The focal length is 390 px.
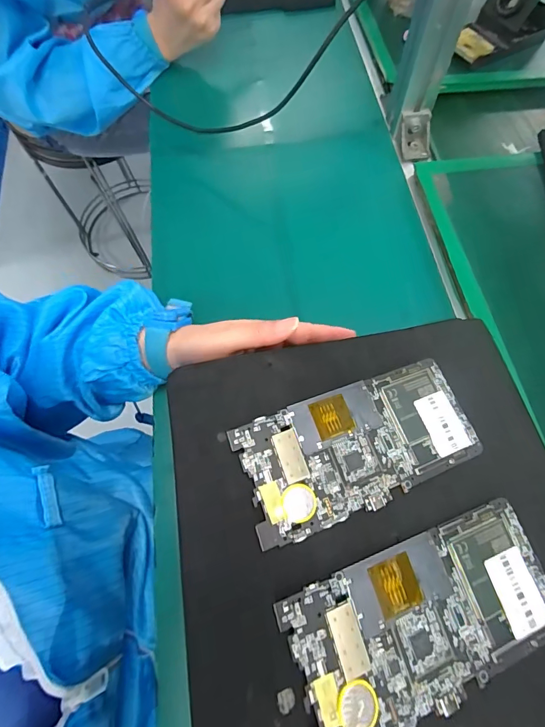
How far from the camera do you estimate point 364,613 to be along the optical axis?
22.4 cm

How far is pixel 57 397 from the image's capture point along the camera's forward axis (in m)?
0.335

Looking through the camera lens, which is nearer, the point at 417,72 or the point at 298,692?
the point at 298,692

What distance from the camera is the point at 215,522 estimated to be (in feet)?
0.791

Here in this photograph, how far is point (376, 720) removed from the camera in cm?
21.2

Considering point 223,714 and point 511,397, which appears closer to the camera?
point 223,714

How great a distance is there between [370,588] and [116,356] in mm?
239

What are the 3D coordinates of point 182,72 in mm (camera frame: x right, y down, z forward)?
(-124, -410, 513)

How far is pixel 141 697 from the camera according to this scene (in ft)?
1.238

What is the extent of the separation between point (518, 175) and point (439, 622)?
445 millimetres

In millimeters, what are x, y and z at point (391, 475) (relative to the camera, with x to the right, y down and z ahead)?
(77, 68, 254)

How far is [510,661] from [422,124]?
0.493 metres

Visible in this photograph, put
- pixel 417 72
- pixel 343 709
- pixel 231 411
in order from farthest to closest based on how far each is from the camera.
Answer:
1. pixel 417 72
2. pixel 231 411
3. pixel 343 709

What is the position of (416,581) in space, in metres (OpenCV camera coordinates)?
(0.082, 0.119, 0.231)

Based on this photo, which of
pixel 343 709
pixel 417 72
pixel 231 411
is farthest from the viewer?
pixel 417 72

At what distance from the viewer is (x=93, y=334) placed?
0.324 metres

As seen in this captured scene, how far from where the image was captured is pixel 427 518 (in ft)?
0.812

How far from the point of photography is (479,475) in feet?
0.855

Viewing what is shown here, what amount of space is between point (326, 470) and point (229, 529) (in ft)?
0.210

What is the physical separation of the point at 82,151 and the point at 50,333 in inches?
24.05

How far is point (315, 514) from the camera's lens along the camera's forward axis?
24.1 cm

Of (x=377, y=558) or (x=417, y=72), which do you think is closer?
(x=377, y=558)

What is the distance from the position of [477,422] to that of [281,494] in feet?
0.480
